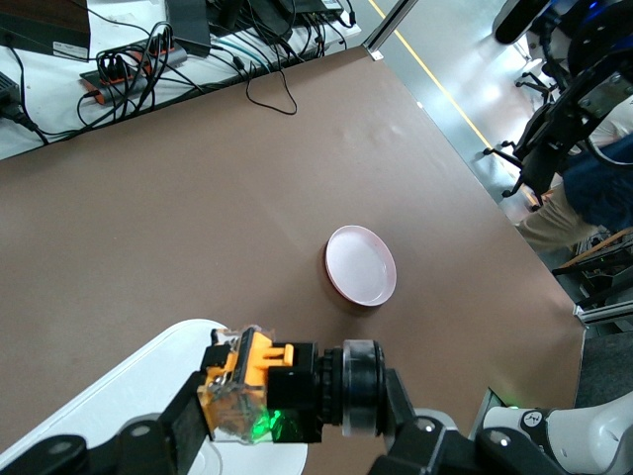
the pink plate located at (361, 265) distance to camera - 851 mm
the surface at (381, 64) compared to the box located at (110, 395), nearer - the box located at (110, 395)
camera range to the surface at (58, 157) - 611 mm
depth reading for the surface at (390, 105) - 1205 mm
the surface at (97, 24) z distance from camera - 739 mm
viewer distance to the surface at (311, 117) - 981 mm
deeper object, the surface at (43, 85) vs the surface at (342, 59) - the surface at (342, 59)
